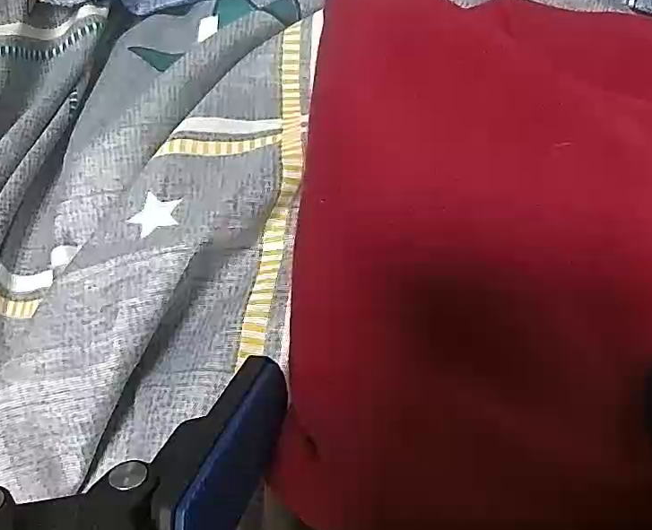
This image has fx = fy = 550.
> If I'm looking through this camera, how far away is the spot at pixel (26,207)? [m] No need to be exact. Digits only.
0.19
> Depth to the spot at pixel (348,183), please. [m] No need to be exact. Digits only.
0.14
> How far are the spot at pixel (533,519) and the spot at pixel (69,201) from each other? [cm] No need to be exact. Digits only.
16
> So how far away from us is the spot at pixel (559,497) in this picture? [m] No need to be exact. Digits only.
0.10
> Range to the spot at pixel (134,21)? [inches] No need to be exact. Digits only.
10
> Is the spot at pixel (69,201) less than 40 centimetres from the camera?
yes
